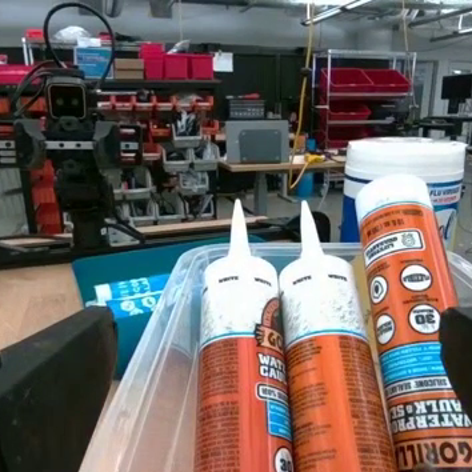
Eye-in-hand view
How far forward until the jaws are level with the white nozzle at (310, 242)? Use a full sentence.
The axial distance from the jaws to the white nozzle at (310, 242) is 163 millimeters.

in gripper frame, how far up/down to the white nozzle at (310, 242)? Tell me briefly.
Move the gripper 41 millimeters down.

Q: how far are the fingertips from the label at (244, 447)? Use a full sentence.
The gap from the gripper tips to the label at (244, 447) is around 113 millimeters.

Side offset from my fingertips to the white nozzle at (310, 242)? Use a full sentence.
The arm's lateral step to align the jaws with the white nozzle at (310, 242) is 36 millimeters right.

